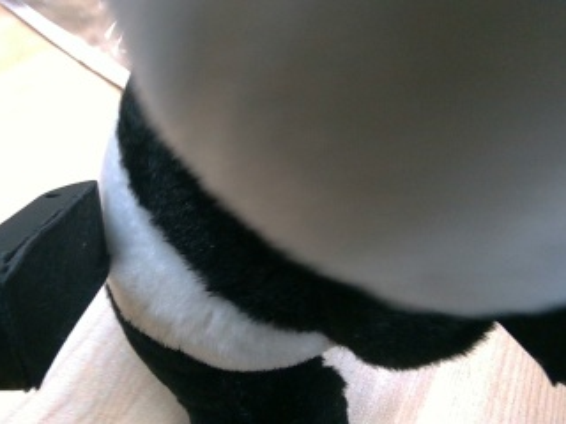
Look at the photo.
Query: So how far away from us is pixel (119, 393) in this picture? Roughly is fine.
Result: approx. 13 centimetres
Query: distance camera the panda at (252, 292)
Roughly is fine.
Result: approx. 8 centimetres
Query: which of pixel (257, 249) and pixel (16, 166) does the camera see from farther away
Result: pixel (16, 166)
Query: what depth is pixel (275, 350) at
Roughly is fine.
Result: approx. 9 centimetres
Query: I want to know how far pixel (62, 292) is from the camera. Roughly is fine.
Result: approx. 7 centimetres
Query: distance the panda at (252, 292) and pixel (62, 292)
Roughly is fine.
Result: approx. 4 centimetres
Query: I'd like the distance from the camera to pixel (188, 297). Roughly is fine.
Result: approx. 8 centimetres
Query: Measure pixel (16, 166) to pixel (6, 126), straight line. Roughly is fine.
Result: approx. 3 centimetres
